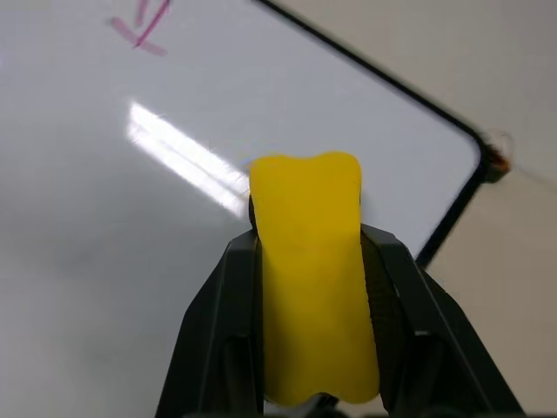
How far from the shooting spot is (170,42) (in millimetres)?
144

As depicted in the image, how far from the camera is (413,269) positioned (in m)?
0.072

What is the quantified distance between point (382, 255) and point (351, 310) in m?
0.016

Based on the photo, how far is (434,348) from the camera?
0.062 m

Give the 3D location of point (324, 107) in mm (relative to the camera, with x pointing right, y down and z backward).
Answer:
(20, -40, -135)

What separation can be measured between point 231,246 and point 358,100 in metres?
0.085

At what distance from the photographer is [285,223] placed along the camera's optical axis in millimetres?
91

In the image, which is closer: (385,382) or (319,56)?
(385,382)

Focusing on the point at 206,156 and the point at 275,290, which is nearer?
the point at 275,290

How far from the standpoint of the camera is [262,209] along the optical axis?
9.4cm

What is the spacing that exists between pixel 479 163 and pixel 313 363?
0.099 metres

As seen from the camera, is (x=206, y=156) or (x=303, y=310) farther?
(x=206, y=156)

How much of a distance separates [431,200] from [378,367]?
0.067 metres

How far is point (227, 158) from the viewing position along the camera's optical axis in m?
0.132

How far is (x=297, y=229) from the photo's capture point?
0.298 ft

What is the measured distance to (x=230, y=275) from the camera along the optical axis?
0.235 ft

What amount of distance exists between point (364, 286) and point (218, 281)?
0.036m

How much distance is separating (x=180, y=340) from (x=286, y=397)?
31 millimetres

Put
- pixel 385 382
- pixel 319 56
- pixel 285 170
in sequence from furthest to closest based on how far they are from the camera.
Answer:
pixel 319 56
pixel 285 170
pixel 385 382

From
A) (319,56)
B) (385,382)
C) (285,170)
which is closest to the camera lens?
(385,382)

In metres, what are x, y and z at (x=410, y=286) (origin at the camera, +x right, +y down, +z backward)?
(0.027, 0.015, -0.068)

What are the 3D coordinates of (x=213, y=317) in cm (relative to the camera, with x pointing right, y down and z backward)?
(-1.1, 2.0, -6.4)

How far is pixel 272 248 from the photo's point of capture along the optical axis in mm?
88
